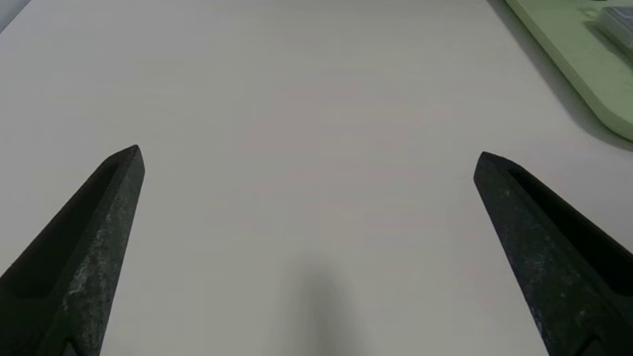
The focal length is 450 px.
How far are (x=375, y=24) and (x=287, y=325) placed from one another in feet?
0.870

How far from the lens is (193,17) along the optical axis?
373 mm

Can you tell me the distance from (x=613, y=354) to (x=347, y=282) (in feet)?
0.445

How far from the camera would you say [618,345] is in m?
0.075

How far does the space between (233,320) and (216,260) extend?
0.032 m

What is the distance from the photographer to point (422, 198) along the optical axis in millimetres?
243

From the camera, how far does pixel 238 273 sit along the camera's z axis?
0.680ft

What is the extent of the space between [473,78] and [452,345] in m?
0.197

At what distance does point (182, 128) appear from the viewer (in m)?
0.274

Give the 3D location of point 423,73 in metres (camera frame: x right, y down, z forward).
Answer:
(0.074, -0.073, 0.321)

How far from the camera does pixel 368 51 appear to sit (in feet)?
1.116

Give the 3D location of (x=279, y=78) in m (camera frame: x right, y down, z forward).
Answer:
(-0.027, -0.071, 0.315)

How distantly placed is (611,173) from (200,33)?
29.4 cm

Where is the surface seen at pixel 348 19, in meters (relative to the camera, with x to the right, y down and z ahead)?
(0.026, -0.131, 0.374)

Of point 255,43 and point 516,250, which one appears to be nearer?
point 516,250

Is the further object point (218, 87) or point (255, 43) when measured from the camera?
point (255, 43)

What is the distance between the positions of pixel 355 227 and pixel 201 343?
9.2 centimetres

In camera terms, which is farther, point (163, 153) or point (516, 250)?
point (163, 153)

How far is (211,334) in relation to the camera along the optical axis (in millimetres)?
187

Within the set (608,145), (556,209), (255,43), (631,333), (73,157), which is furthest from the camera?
(255,43)

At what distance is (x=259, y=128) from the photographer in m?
0.278

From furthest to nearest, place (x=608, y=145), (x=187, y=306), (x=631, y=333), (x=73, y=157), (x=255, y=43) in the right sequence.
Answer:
(x=255, y=43) > (x=608, y=145) > (x=73, y=157) > (x=187, y=306) > (x=631, y=333)

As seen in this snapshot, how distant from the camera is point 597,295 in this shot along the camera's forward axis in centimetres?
8.0
